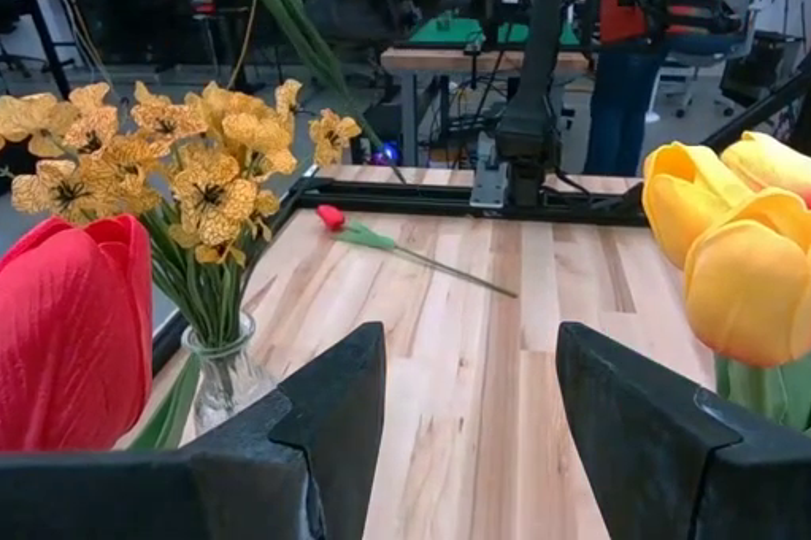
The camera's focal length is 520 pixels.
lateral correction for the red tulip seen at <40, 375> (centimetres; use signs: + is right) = -7.1
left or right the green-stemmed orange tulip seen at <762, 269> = right
